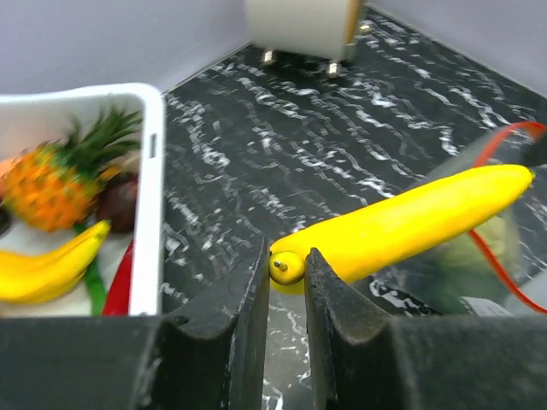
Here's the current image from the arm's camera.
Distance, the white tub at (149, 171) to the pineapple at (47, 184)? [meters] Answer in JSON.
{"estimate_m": 0.133}
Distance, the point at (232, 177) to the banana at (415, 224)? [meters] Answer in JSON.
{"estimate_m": 0.420}
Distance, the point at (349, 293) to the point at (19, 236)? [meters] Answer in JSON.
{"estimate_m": 0.564}
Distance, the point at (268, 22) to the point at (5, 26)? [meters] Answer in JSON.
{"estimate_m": 0.360}
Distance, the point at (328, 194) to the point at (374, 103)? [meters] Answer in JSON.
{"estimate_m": 0.221}
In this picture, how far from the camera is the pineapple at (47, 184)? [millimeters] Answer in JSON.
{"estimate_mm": 434}
